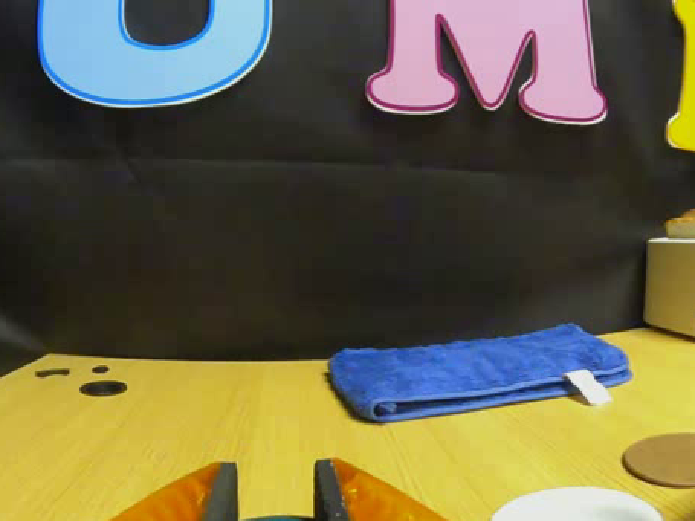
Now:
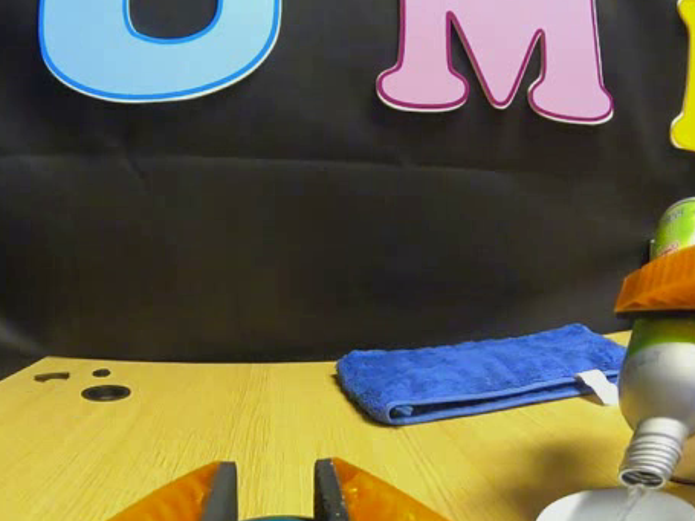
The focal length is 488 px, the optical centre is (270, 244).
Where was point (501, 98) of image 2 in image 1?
[492, 99]
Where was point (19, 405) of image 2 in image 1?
[17, 400]
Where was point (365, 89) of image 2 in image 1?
[356, 92]
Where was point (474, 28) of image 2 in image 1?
[464, 30]
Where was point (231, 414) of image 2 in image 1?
[222, 410]
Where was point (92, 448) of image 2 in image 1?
[88, 443]
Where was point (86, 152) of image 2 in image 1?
[84, 155]
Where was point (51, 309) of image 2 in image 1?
[53, 308]
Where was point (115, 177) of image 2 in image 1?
[112, 180]
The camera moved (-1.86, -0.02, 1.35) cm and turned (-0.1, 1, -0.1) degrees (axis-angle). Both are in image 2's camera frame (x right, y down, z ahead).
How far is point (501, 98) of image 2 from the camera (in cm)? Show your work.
In image 1: (492, 99)
Lens distortion: too large to triangulate
Depth by eye ≈ 54.1 cm
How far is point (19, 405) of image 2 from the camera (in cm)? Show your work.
In image 1: (17, 400)
Lens distortion: too large to triangulate
Depth by eye ≈ 42.3 cm
